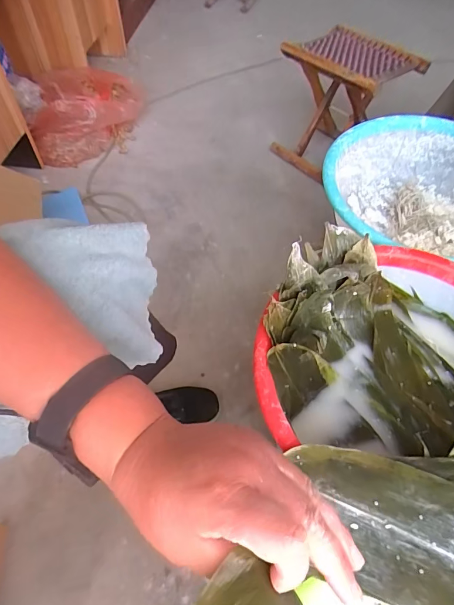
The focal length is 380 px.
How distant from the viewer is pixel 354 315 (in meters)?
0.544

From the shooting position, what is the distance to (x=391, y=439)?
1.523ft

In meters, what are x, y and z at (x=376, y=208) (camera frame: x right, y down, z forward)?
(0.298, -0.187, 0.751)

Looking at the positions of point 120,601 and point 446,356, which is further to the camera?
point 120,601

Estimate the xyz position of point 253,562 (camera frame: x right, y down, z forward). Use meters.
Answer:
(0.015, 0.143, 0.208)

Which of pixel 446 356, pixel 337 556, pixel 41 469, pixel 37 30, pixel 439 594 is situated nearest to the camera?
pixel 337 556

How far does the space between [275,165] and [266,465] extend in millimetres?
1117

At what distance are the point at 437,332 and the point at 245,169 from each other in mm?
862

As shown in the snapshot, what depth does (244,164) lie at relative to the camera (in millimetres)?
1249

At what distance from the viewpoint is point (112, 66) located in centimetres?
193.7

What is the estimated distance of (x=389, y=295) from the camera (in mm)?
546

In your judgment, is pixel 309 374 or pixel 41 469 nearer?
pixel 309 374

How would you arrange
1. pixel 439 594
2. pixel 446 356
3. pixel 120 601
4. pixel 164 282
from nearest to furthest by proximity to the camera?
1. pixel 439 594
2. pixel 446 356
3. pixel 120 601
4. pixel 164 282

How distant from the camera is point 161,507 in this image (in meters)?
0.207

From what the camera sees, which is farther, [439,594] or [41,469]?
[41,469]

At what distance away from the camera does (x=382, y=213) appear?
742mm

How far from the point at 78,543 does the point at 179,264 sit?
639mm

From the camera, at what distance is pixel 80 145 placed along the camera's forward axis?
1.283 meters

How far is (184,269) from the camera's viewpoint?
987 millimetres

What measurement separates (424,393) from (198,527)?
0.404m

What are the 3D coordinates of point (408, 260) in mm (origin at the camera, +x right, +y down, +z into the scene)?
(256, -59, 533)

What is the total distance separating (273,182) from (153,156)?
436 mm

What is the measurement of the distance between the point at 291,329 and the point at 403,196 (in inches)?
17.05
